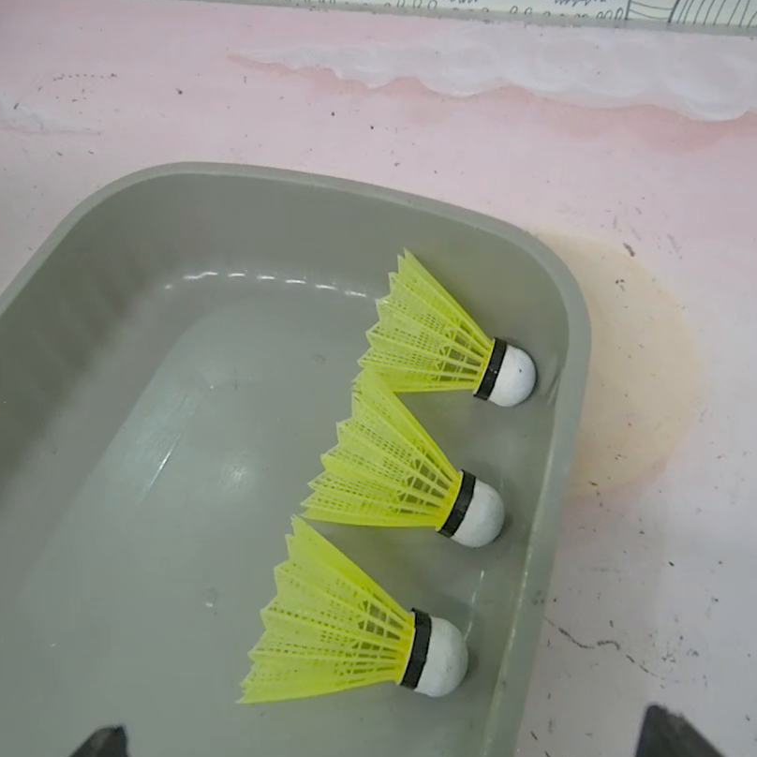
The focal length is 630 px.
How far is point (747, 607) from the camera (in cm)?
24.7
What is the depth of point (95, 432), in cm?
31.6
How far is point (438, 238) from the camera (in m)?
0.29
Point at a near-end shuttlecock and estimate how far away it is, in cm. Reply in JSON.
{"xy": [430, 346], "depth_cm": 27.3}
